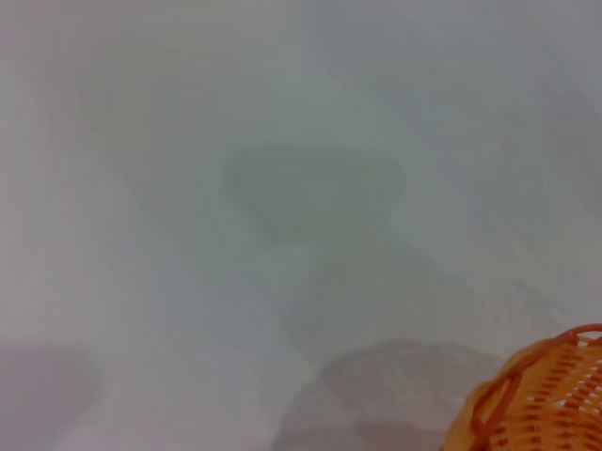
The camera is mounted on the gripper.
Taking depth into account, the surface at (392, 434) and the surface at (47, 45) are 26 cm apart.
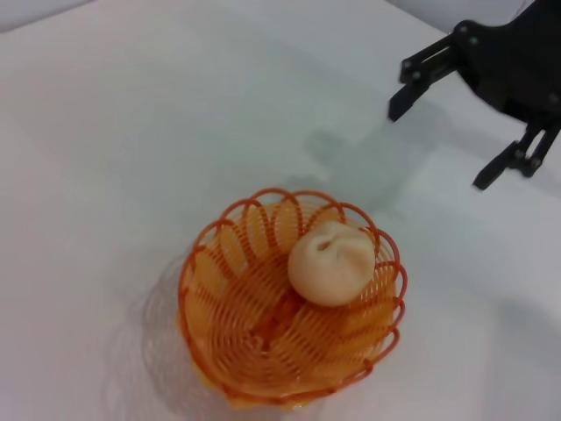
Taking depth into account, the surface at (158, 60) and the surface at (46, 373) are 34 cm apart.
